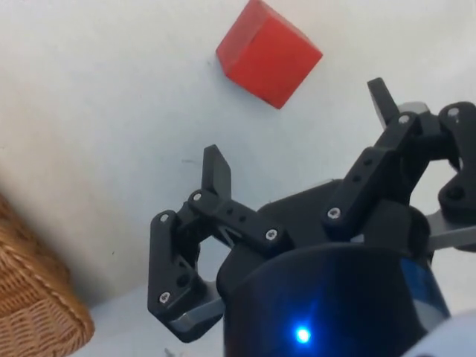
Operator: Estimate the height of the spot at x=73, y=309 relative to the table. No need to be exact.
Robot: It's 67 millimetres up.
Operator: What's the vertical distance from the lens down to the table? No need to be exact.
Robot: The camera is at 337 millimetres.
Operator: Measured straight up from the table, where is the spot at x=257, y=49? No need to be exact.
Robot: It's 51 millimetres up.
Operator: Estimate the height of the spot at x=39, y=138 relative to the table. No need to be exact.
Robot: It's 0 millimetres up.
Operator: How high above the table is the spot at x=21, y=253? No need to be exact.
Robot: Its height is 65 millimetres.
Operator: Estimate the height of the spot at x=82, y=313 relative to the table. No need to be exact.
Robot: It's 65 millimetres up.
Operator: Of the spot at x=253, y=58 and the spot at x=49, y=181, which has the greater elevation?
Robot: It's the spot at x=253, y=58.
